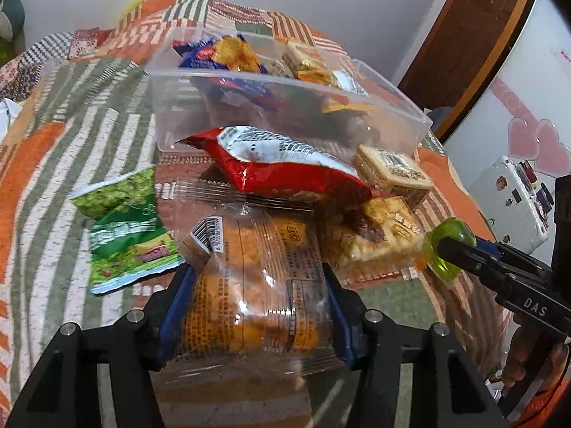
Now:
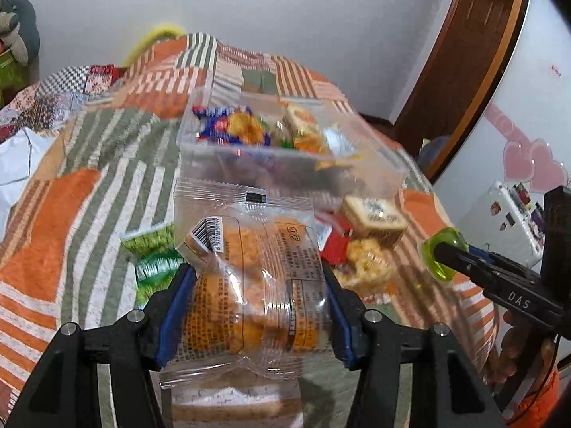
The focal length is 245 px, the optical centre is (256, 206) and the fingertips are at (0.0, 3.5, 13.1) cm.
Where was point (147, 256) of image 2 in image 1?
[102, 218]
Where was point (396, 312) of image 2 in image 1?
[424, 290]
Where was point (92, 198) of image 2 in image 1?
[52, 154]
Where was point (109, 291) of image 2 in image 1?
[58, 267]
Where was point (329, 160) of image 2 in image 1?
[340, 98]
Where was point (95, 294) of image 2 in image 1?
[42, 271]
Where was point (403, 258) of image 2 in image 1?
[427, 225]
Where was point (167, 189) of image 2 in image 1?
[140, 138]
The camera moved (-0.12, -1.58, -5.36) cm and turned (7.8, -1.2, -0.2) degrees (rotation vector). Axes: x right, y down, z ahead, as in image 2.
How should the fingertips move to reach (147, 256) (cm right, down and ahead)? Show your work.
Same point in image 1: (102, 218)
Lens distortion: too large to triangulate
Depth: about 17.4 cm
Right of the camera: about -8.5 cm
Down from the camera: about 3.9 cm
From the fingertips = (right, down, depth) - fingertips = (-8.5, 3.9, 17.4) - (0.0, 3.5, 13.1) = (-8.5, 0.4, 4.3) cm
Would the fingertips close on that exact spot? no
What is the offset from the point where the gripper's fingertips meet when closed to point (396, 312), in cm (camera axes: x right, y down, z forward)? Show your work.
Same point in image 1: (424, 290)
Lens distortion: too large to triangulate
Depth: about 18.6 cm
Right of the camera: about 13.2 cm
Down from the camera: about 10.0 cm
From the fingertips = (right, down, depth) - fingertips = (13.2, 10.0, 18.6) - (0.0, 3.5, 13.1) = (13.2, 6.5, 5.5) cm
Would the fingertips close on that exact spot? no
